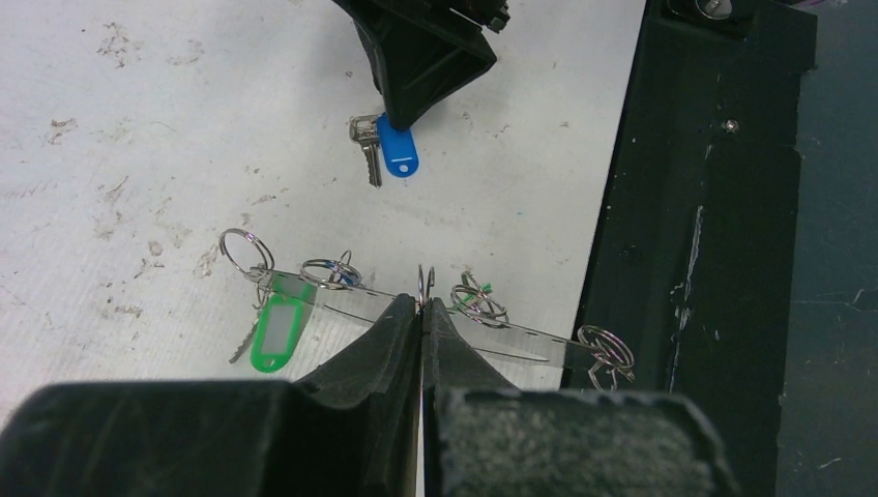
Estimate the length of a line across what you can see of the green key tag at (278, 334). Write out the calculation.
Actual size ≈ 2.5 cm
Edges: (258, 327), (297, 342)
Apparent size = √((297 − 258)² + (342 − 327)²) = 42 px
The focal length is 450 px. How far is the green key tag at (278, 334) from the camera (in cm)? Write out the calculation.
Depth = focal length × actual size ÷ apparent size = 450 × 2.5 ÷ 42 = 26.8 cm
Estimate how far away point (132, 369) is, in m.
0.250
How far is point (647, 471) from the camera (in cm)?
2.9
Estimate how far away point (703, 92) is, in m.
0.334
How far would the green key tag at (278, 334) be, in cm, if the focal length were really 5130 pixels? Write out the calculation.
Depth = focal length × actual size ÷ apparent size = 5130 × 2.5 ÷ 42 = 305.4 cm
